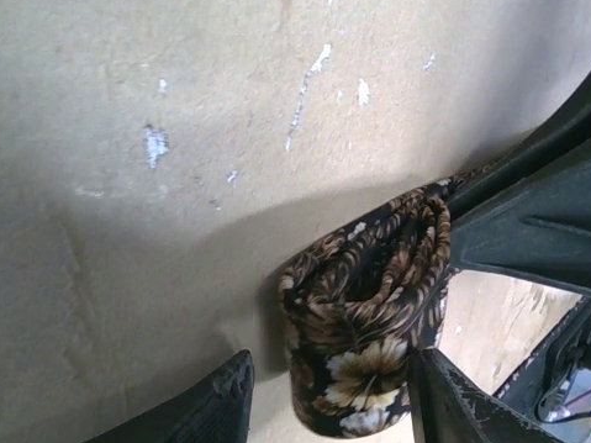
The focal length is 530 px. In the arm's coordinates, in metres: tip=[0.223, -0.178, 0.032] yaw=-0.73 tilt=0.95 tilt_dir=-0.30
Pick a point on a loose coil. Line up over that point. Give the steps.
Loose coil: pixel (370, 291)
Spot straight below the gripper: (341, 362)
Gap right in the picture: about 0.016 m
Gap up in the picture: about 0.015 m
Picture right, in the arm's axes = (cos(yaw), sin(yaw)) = (cos(-0.73), sin(-0.73)) = (0.745, -0.667)
Picture up, in the arm's axes = (-sin(yaw), cos(yaw)) = (0.667, 0.745)
Move = gap right * picture right + gap up * picture up = 0.016 * (0.745, -0.667) + 0.015 * (0.667, 0.745) = (0.022, 0.001) m
Target = tip + move = (0.223, -0.178) + (0.022, 0.001) = (0.245, -0.177) m
Length of the move = sqrt(0.022^2 + 0.001^2) = 0.022 m
Lined up before the move (within 0.02 m)? 0.022 >= 0.02, so no
